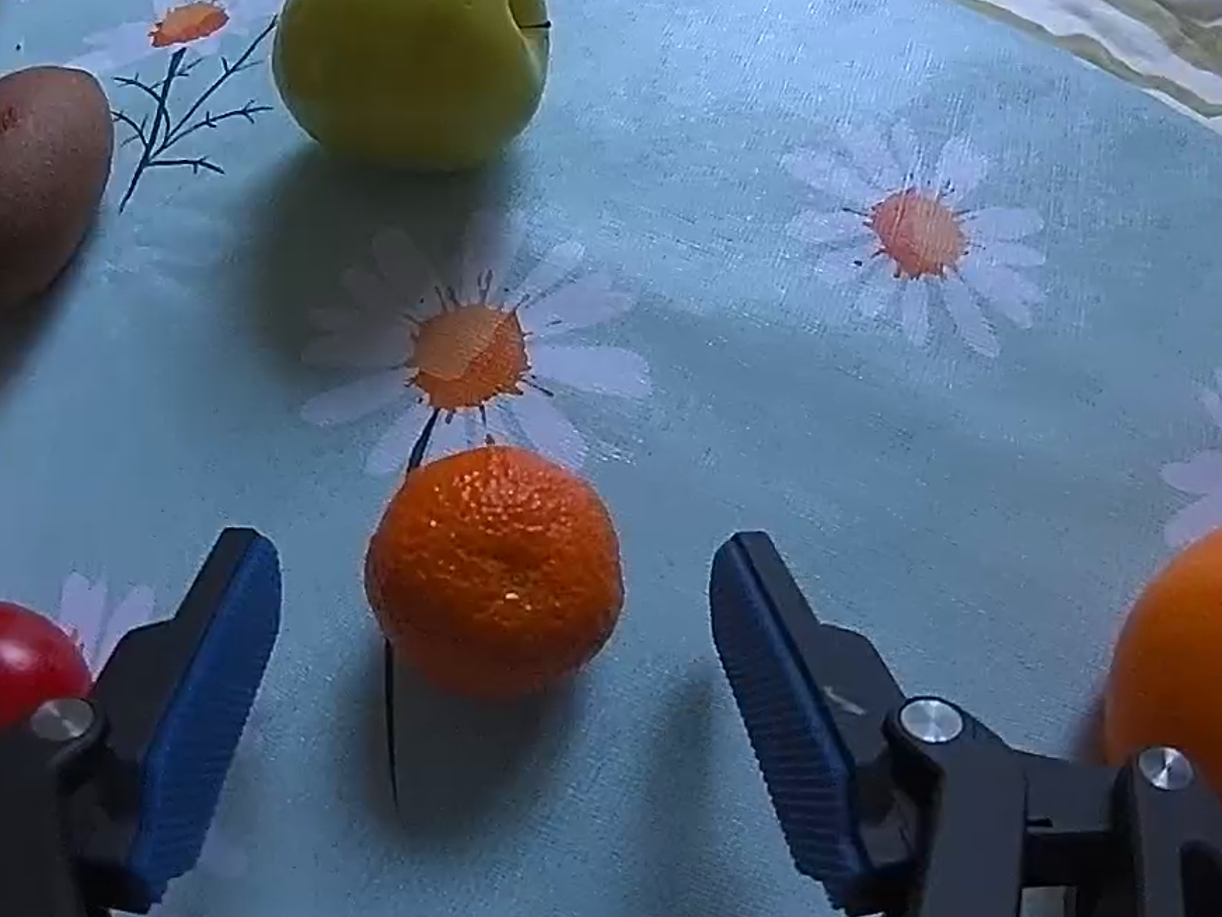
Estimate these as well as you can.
For a two-finger grasp, how wide is the big orange at (489, 574)?

35 millimeters

Please compare the green apple at (412, 35) and the big orange at (489, 574) and say which is nearer to the camera.

the big orange

